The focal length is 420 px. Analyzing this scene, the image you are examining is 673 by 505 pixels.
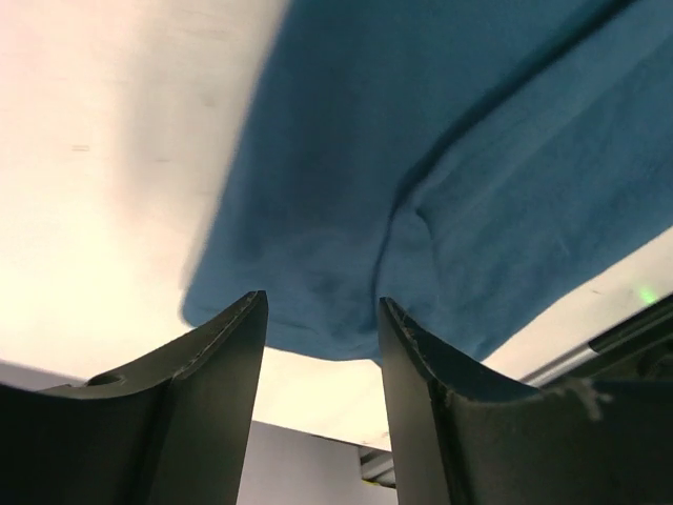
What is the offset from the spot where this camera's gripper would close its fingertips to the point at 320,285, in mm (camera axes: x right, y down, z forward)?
(-3, -4, 56)

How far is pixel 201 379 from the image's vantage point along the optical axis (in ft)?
0.264

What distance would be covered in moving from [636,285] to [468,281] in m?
0.090

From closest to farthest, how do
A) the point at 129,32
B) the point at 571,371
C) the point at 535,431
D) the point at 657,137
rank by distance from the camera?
the point at 535,431
the point at 129,32
the point at 657,137
the point at 571,371

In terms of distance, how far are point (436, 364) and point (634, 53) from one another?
0.125m

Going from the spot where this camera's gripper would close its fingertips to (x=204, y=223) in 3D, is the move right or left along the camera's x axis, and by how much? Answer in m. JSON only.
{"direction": "left", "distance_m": 0.053}

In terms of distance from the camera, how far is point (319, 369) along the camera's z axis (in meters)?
0.264

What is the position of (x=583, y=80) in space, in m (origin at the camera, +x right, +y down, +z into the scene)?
(0.083, -0.060, 0.137)

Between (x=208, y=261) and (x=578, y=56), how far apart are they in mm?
165

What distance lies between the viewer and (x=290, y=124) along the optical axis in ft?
0.481

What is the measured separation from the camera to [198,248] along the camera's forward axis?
0.191m

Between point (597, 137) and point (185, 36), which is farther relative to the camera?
point (597, 137)

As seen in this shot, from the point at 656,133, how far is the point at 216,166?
0.166 m

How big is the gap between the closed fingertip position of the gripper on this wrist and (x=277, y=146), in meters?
0.061

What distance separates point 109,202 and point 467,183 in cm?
14.8

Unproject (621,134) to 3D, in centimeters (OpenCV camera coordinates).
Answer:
(10.6, -4.6, 15.1)

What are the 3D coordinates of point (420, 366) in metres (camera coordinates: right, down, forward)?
(0.017, 0.022, 0.083)

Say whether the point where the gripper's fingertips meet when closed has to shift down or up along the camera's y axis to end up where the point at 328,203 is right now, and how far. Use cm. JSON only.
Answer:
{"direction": "up", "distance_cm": 4.0}

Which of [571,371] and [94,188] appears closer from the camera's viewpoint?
[94,188]

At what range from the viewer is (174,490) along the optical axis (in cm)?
7.2

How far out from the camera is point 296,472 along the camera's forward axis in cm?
36.1

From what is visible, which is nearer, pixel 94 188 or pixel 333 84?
pixel 333 84

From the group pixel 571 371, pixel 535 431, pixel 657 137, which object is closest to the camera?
pixel 535 431

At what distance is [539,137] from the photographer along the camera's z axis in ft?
0.498

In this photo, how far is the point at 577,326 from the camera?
234 millimetres

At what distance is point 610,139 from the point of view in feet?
0.500
